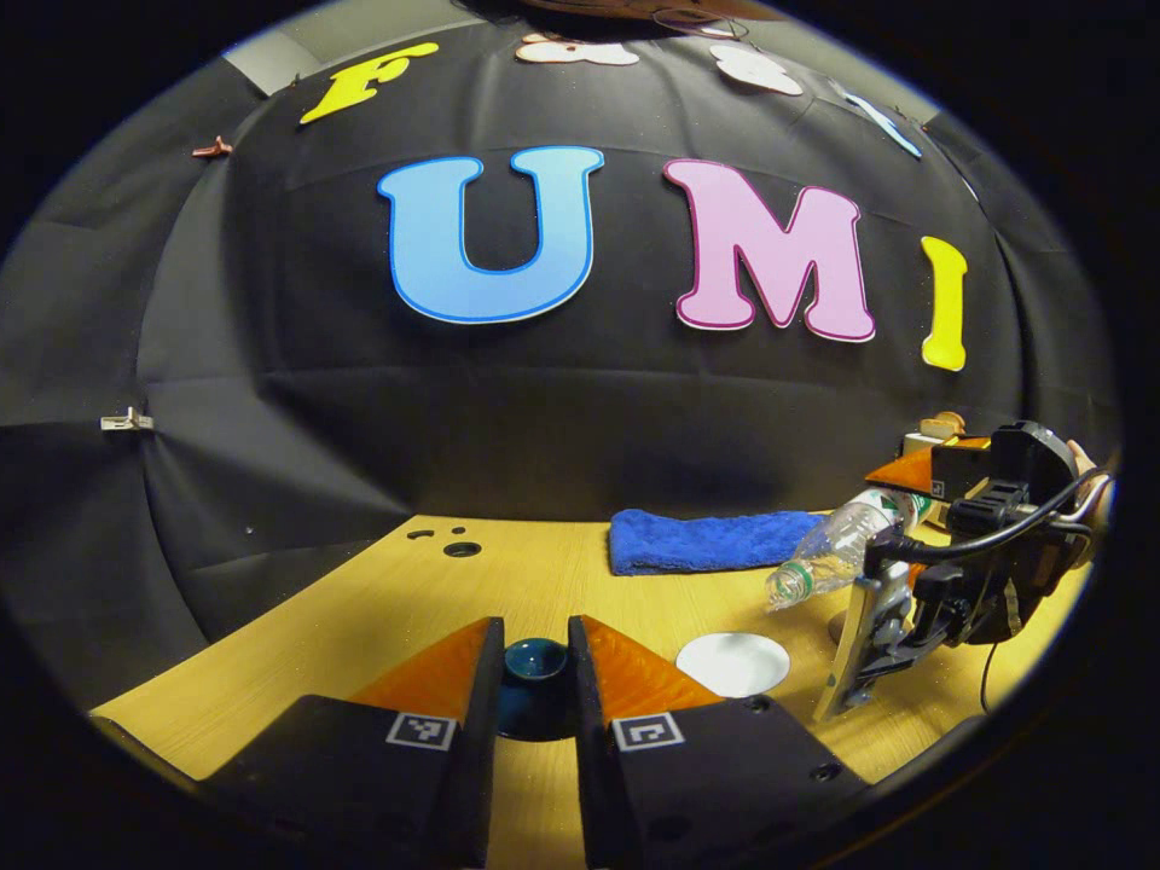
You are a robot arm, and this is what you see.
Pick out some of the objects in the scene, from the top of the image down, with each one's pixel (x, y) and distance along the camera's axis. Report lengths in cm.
pink letter M: [730, 220], 40.8 cm
blue letter U: [433, 273], 47.2 cm
blue towel: [641, 541], 50.0 cm
white plate: [729, 663], 23.4 cm

